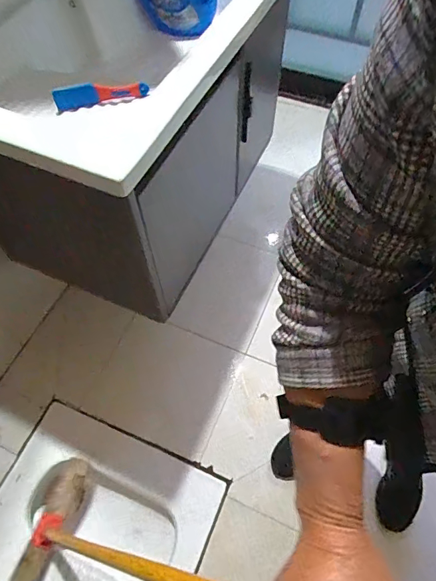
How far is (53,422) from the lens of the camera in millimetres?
1177

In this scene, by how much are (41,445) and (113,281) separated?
528 millimetres

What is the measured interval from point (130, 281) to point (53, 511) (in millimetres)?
632

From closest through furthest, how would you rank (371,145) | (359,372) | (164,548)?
(371,145) → (359,372) → (164,548)

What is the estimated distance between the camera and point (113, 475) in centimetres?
116.1

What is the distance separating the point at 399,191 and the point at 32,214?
0.797m

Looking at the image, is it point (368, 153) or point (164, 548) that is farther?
point (164, 548)

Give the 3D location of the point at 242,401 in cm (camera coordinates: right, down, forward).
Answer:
(7.4, 33.9, 123.3)

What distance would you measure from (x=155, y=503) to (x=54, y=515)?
266mm

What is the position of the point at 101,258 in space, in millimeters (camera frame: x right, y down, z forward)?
(-282, -76, 978)

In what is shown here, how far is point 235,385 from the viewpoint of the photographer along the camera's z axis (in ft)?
4.097

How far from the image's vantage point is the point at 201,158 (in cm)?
94.4

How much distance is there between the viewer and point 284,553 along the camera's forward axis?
1074mm

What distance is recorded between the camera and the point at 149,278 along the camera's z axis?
1084 millimetres

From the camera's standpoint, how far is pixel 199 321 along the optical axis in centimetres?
153.6

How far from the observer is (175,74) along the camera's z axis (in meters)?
0.695

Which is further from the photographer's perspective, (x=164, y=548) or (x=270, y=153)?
(x=270, y=153)

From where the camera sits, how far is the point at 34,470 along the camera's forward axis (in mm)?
1141

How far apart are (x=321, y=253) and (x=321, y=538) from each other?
0.715ft

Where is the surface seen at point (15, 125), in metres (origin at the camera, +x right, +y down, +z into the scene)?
(-0.352, -0.286, 0.704)

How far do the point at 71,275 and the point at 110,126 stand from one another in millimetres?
394

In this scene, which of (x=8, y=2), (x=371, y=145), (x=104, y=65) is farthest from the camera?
(x=104, y=65)

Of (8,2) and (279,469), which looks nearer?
(8,2)
